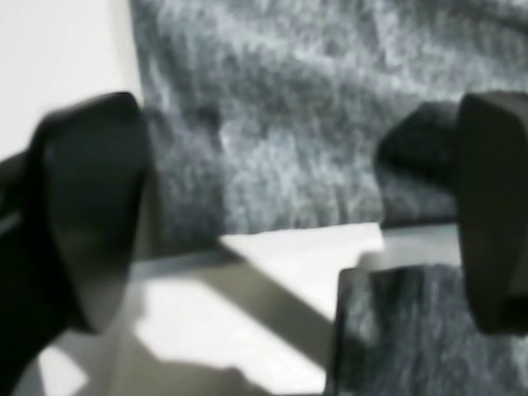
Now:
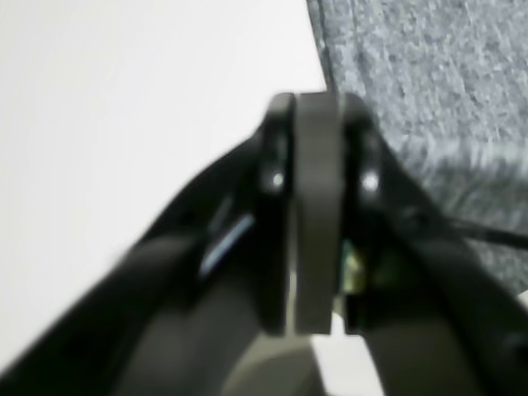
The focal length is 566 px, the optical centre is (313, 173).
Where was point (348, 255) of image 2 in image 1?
on the gripper
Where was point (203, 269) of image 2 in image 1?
on the gripper
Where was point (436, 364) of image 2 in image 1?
on the gripper
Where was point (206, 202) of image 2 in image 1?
on the gripper
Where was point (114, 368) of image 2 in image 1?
on the gripper
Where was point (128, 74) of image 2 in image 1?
out of view
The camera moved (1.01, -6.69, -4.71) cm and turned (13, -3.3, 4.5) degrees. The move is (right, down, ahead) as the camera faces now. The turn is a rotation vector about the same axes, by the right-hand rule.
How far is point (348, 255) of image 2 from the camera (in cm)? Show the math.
In image 1: it moves with the camera, so can't triangulate
Depth by eye: about 10.2 cm
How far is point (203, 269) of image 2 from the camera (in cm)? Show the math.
In image 1: it moves with the camera, so can't triangulate
Depth by eye: about 8.0 cm
